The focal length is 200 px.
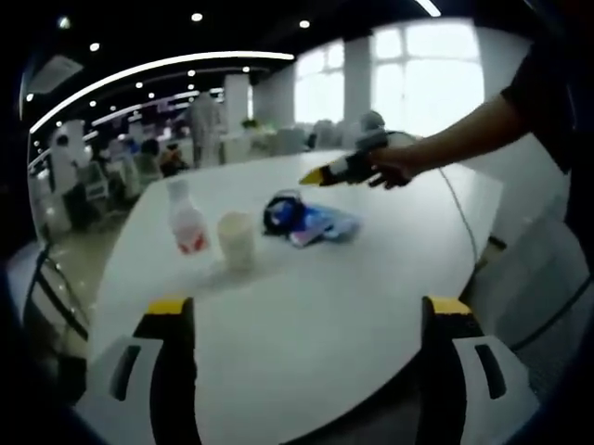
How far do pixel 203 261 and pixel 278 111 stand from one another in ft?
17.895

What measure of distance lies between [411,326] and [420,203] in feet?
1.598

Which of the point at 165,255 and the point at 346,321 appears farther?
the point at 165,255

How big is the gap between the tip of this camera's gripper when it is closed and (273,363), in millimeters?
140

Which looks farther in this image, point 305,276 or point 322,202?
point 322,202

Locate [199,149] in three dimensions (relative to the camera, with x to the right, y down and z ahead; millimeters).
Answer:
(-1407, -908, 2250)

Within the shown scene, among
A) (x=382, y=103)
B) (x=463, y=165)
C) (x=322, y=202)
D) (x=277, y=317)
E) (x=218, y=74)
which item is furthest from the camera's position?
(x=218, y=74)

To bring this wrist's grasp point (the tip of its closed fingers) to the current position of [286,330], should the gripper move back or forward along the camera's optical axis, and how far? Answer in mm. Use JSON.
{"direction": "forward", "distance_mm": 104}

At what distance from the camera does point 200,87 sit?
13.878 feet

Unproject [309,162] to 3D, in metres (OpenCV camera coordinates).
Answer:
(0.026, -0.299, 1.042)

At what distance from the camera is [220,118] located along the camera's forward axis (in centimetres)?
230.9

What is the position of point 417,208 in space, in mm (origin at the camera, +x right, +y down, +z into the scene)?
(359, -31, 558)

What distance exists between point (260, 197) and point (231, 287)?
0.368 metres

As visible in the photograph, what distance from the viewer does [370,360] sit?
184mm

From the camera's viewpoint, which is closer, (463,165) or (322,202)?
(322,202)

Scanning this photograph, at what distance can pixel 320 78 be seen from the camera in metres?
3.300

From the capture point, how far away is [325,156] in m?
1.221

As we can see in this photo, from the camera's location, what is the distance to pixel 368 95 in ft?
8.358

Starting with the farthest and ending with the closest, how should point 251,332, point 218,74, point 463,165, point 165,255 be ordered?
point 218,74 → point 463,165 → point 165,255 → point 251,332

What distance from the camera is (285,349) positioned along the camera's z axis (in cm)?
20.2

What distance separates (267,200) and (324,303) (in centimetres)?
39.3

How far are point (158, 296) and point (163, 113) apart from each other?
3.177 meters

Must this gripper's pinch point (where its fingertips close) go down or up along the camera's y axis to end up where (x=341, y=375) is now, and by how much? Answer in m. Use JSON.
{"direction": "down", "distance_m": 0.130}

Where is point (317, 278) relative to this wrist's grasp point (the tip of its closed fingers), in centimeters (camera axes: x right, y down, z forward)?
(2.4, 5.0, 19.2)

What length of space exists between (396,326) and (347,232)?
23.6 centimetres

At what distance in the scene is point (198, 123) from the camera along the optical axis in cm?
210.2

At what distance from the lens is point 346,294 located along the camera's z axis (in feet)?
0.933
